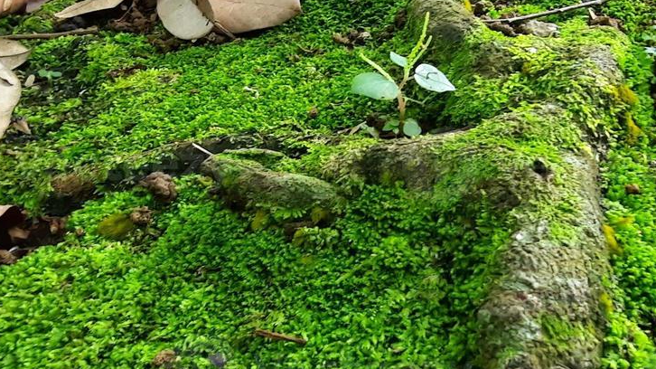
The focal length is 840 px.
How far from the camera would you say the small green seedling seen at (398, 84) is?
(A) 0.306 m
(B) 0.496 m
(B) 0.496 m
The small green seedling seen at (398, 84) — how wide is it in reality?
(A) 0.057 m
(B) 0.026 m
(A) 0.057 m
